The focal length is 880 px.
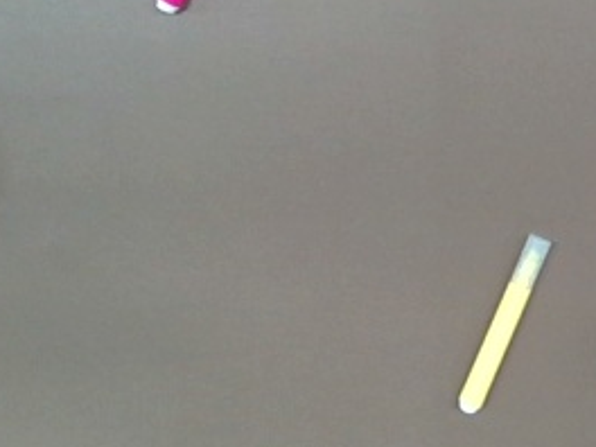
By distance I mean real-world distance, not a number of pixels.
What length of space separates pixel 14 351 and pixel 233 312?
6.68 inches

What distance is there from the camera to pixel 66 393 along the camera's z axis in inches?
26.83

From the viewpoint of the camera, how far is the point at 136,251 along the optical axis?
2.105 feet

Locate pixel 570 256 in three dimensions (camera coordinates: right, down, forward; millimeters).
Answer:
(181, 22, 564)

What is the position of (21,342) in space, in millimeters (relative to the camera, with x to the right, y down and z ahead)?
(-197, 85, 680)

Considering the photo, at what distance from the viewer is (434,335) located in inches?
23.66

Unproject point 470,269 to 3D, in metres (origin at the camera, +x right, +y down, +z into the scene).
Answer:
(0.117, 0.031, 0.584)

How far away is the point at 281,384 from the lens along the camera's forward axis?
2.093 ft

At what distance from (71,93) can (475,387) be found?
0.343 meters

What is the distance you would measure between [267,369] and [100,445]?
0.144 m

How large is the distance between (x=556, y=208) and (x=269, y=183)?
0.637 feet

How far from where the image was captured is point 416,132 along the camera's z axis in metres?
0.572

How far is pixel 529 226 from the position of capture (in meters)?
0.567

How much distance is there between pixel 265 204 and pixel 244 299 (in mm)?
70

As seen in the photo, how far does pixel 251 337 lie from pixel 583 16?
31.6cm

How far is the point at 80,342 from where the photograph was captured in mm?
669

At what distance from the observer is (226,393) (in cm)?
65.0

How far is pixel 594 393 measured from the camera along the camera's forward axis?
0.581 m
